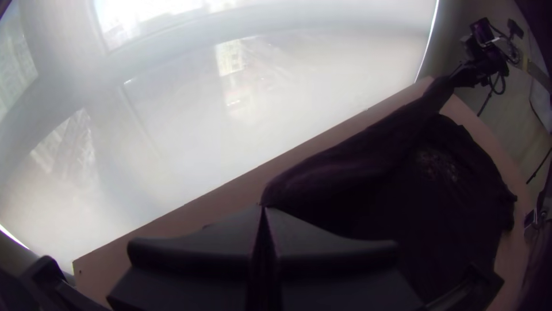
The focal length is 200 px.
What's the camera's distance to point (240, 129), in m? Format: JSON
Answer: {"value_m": 0.416}
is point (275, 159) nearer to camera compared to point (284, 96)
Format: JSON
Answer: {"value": true}
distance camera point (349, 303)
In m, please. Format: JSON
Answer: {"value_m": 0.030}
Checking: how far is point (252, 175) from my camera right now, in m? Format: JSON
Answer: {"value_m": 0.300}
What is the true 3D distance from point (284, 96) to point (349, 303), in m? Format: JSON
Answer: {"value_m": 0.427}
